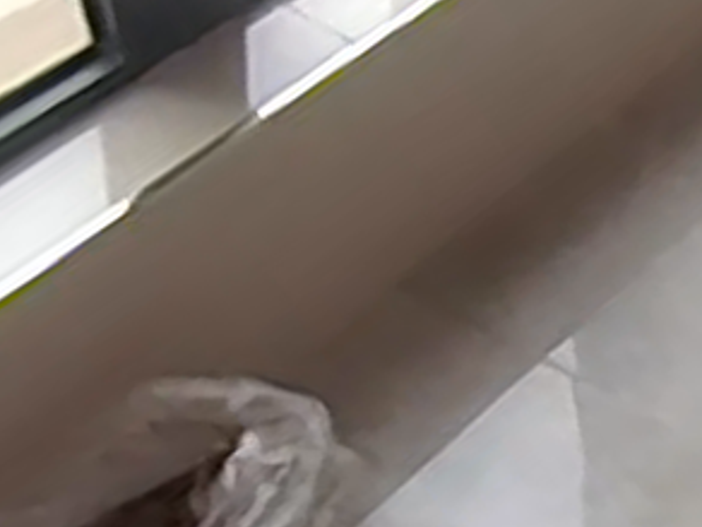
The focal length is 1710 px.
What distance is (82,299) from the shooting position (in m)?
1.525

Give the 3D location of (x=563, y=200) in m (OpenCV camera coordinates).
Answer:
(0.218, -0.064, 1.746)

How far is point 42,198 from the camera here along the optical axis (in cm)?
148.9

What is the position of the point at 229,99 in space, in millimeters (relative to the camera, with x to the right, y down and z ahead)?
(-105, -143, 1516)

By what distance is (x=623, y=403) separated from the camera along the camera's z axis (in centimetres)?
142.1

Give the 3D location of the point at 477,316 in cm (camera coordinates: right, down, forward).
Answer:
(11.5, 4.8, 155.1)

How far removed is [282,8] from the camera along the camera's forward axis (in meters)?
1.489

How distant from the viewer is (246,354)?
1.557 metres

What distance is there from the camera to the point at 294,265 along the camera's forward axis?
161.3 centimetres

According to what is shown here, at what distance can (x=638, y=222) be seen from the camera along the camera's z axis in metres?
1.648

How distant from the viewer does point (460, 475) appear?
1.396m

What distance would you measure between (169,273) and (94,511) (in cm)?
30.3

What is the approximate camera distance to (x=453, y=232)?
1.690 metres
